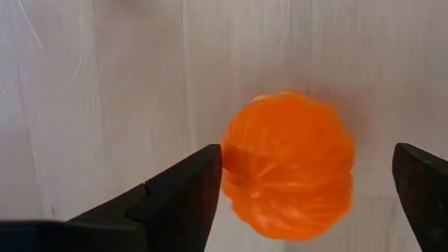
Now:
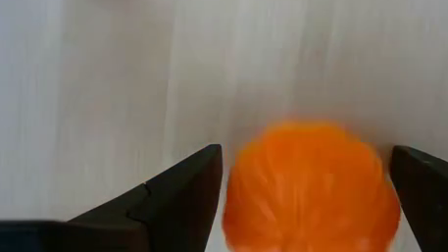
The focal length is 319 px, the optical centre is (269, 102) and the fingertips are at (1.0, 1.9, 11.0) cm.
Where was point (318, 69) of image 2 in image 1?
[306, 54]
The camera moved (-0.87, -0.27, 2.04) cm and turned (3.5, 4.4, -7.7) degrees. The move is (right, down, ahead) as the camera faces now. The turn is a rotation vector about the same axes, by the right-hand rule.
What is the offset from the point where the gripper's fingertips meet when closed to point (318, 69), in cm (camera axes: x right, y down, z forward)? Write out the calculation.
Same point in image 1: (306, 54)
Lens distortion: small
With the camera's turn undone = (306, 54) rotated by (-3.5, -4.4, 7.7) degrees = (286, 78)
Disparity in x = 286 − 318 = -32 px
Pixels from centre = 286 − 269 = 17 px
Depth = (focal length × move right − pixels from centre × move ahead) / disparity = (319 × (-0.87) − 17 × 2.04) / (-32) = (-277.53 − 34.68) / (-32) = -312.21 / (-32) = 9.8 cm
Right of the camera = (x − centre x) × depth / focal length = (318 − 269) × 9.8 / 319 = 1.5 cm
Down from the camera = (y − centre y) × depth / focal length = (69 − 102) × 9.8 / 319 = -1.0 cm
From the fingertips = (right, down, depth) − fingertips = (1.5, -1.0, 9.8) − (1.0, 1.9, 11.0) = (0.5, -2.9, -1.2) cm
Between the fingers? no
